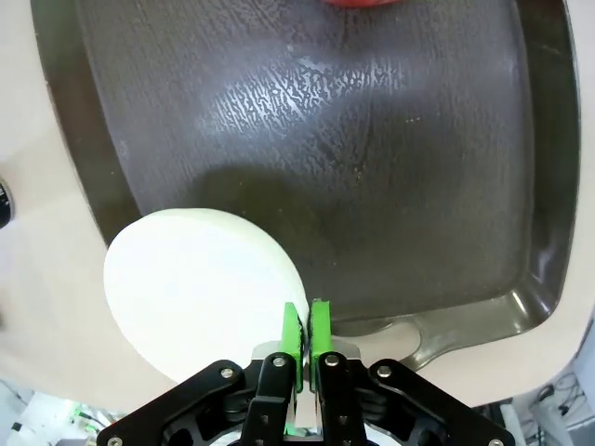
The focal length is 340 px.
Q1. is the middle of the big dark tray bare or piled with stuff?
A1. the middle of the tray is bare.

Q2. Give me the depth of point (230, 268). Use cm.
A2. The camera is 14.6 centimetres from point (230, 268).

Q3. Which sits in front relative to the camera, the tray at (372, 158) or point (319, 264)?
A3. The nearer one is the tray at (372, 158).

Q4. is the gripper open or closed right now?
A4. closed, or very nearly

Q5. Estimate depth: the spot at (200, 289). Use cm.
A5. Roughly 15.4 centimetres from the viewpoint.

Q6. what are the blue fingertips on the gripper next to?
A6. they're green, not blue, and they're by the edge of the white rounded object

Q7. I'd like the distance from the camera to point (466, 292). Use cm.
A7. It's about 21.0 centimetres away.

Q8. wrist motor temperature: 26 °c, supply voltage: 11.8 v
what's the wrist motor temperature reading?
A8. the wrist motor is at 26 °c.

